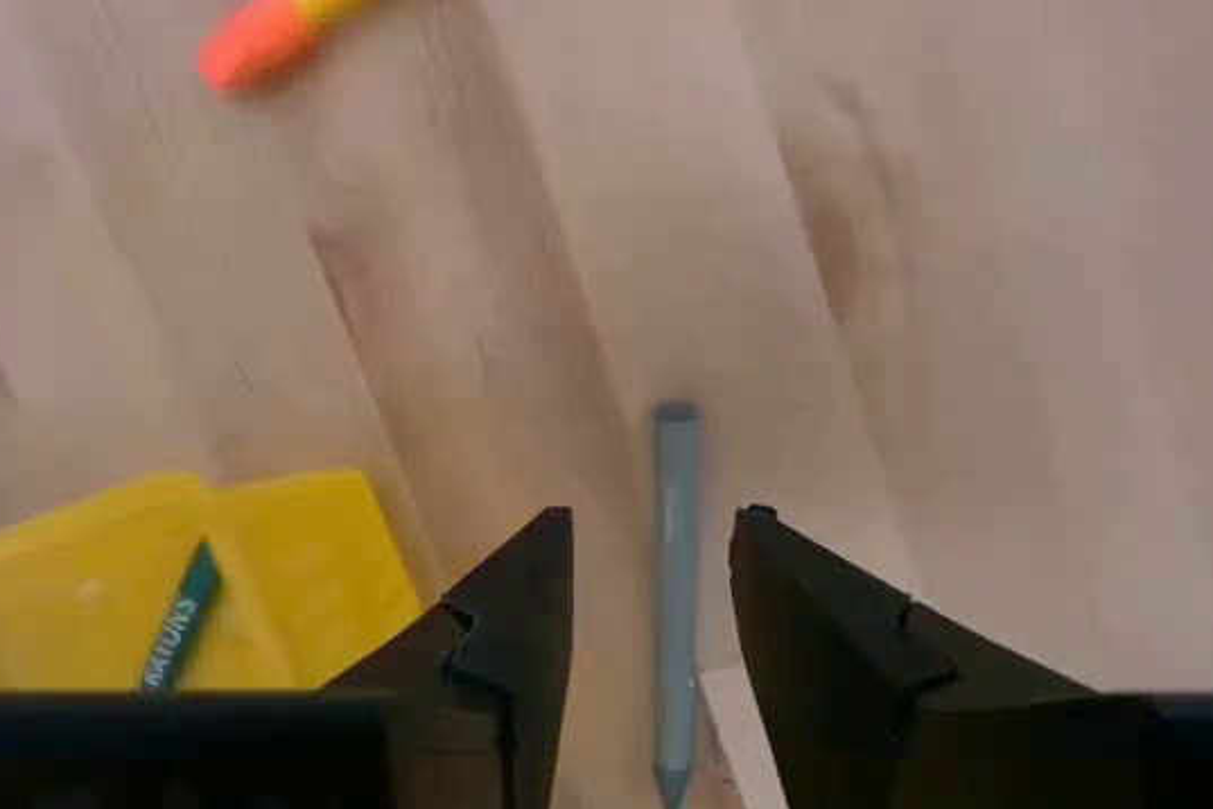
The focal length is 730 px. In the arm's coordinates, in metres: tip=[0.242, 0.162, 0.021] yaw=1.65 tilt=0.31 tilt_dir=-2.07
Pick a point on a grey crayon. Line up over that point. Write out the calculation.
Grey crayon: at (674, 575)
Where the gripper would land: (690, 476)
Error right in the picture ≈ -0.003 m
Error up in the picture ≈ -0.021 m
Picture right, in the arm's axes = (cos(yaw), sin(yaw)) = (cos(1.65), sin(1.65)) = (-0.079, 0.997)
Picture up, in the arm's axes = (-sin(yaw), cos(yaw)) = (-0.997, -0.079)
Move = error right × picture right + error up × picture up = -0.003 × (-0.079, 0.997) + (-0.021) × (-0.997, -0.079) = (0.021, -0.001) m
New position = tip + move = (0.242, 0.162) + (0.021, -0.001) = (0.263, 0.161) m
Distance to move = √(0.021² + (-0.001)²) = 0.021 m
Lined up before moving (within 0.02 m)? 0.021 ≥ 0.02, so no
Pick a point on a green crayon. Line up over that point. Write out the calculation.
Green crayon: at (170, 645)
Where the gripper would land: (690, 476)
Error right in the picture ≈ -0.120 m
Error up in the picture ≈ -0.049 m
Picture right, in the arm's axes = (cos(yaw), sin(yaw)) = (cos(1.65), sin(1.65)) = (-0.079, 0.997)
Picture up, in the arm's axes = (-sin(yaw), cos(yaw)) = (-0.997, -0.079)
Move = error right × picture right + error up × picture up = -0.120 × (-0.079, 0.997) + (-0.049) × (-0.997, -0.079) = (0.058, -0.116) m
New position = tip + move = (0.242, 0.162) + (0.058, -0.116) = (0.300, 0.046) m
Distance to move = √(0.058² + (-0.116)²) = 0.130 m
Lined up before moving (within 0.02 m)? 0.130 ≥ 0.02, so no
